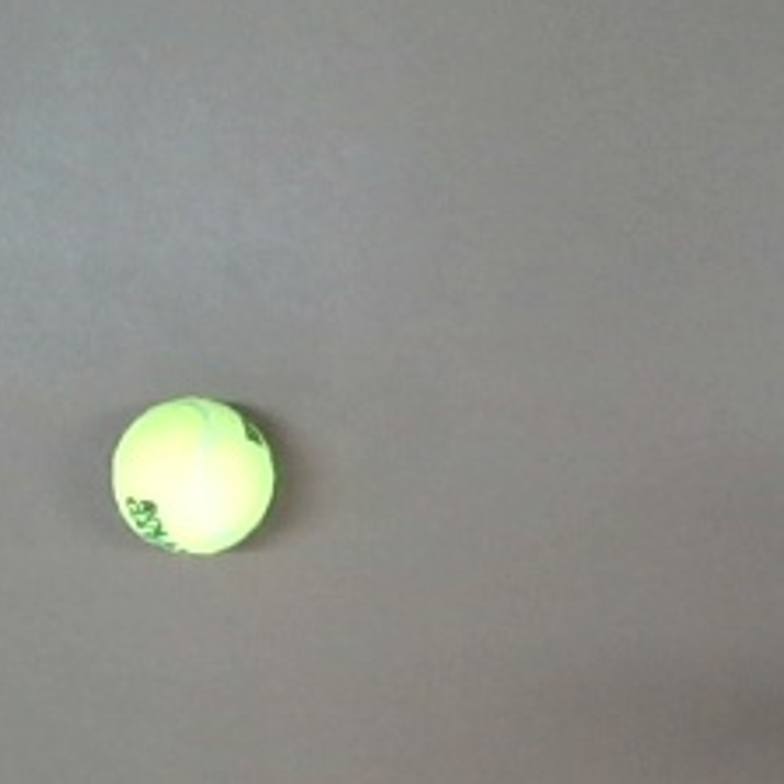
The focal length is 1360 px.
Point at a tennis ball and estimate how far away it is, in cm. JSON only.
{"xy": [190, 467], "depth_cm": 56.4}
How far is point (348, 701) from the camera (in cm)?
64.5
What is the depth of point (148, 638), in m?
0.639
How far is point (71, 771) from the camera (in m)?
0.650
